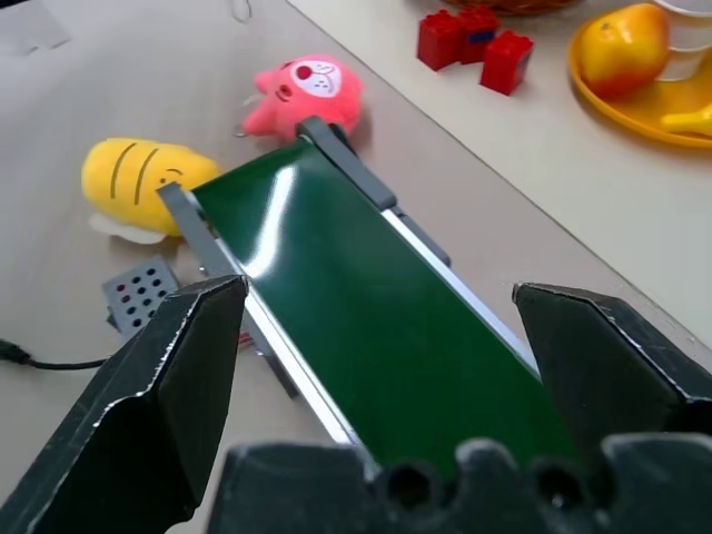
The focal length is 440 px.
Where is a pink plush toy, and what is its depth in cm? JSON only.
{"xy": [309, 86], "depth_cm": 32.4}
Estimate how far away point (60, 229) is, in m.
0.33
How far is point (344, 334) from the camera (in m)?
0.20
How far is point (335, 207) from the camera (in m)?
0.25
